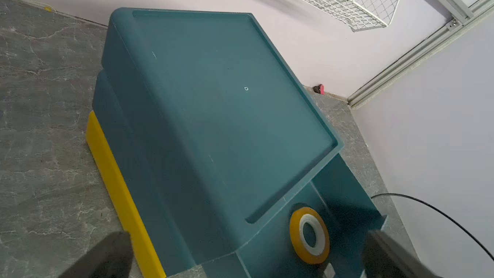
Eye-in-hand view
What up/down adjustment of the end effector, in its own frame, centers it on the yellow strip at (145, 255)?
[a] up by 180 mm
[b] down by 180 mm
[b]
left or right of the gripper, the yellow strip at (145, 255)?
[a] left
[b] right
[a]
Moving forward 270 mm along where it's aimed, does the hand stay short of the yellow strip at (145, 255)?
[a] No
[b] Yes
[a]
